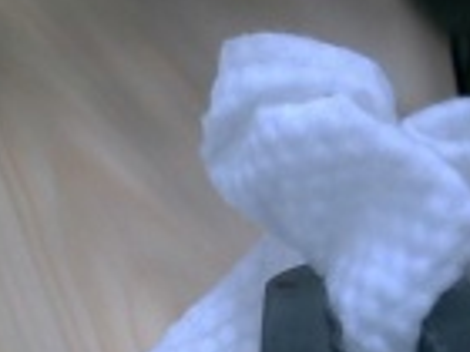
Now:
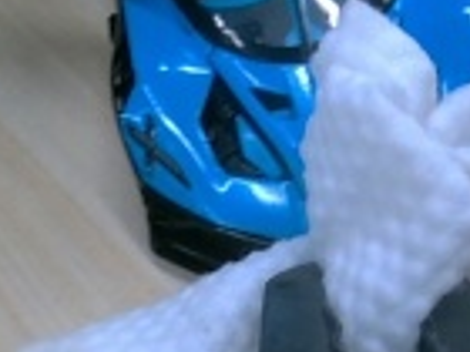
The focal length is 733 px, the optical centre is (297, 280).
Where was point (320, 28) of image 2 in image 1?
out of view
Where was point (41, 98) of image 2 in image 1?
hidden
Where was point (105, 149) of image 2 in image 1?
hidden
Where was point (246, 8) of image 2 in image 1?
out of view
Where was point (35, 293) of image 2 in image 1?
out of view
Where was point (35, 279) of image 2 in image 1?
out of view
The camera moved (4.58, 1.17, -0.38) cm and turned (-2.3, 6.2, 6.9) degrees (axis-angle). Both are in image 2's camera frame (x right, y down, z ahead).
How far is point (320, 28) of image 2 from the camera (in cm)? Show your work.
In image 1: out of view, so can't triangulate
Depth by eye ≈ 12.1 cm
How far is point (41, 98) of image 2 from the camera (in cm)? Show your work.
In image 1: hidden, so can't triangulate
Depth by eye ≈ 15.3 cm
